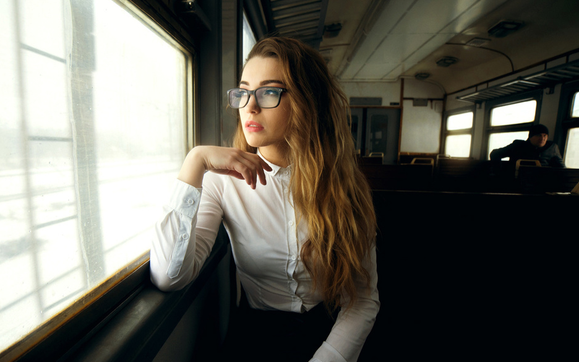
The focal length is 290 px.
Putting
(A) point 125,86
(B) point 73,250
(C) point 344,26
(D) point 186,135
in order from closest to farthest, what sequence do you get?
(B) point 73,250 < (A) point 125,86 < (D) point 186,135 < (C) point 344,26

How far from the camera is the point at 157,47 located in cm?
85

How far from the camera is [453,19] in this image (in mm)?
4318

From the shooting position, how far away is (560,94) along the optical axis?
5.29 meters

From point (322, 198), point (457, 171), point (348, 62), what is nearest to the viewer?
point (322, 198)

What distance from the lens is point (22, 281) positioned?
0.37 meters

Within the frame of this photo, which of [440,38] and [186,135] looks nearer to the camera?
[186,135]

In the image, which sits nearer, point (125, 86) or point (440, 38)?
point (125, 86)

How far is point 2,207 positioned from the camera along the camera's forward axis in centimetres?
35

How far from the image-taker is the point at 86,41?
1.75 feet

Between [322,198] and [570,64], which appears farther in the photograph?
[570,64]

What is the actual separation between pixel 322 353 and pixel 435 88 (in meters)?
9.40

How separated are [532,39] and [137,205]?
642 centimetres

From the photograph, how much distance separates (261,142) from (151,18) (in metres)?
0.44

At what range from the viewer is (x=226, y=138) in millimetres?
1303

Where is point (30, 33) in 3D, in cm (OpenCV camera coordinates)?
(-39, -22, 41)

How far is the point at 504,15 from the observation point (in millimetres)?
4317

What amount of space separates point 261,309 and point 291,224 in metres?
0.29

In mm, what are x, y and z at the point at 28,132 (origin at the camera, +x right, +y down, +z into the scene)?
(-395, -72, 396)

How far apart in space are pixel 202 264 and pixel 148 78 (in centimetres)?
55

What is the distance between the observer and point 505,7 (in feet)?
13.5

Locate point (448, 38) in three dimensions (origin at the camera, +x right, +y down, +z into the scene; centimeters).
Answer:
(244, -222, 509)

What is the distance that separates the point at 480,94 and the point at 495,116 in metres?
0.75
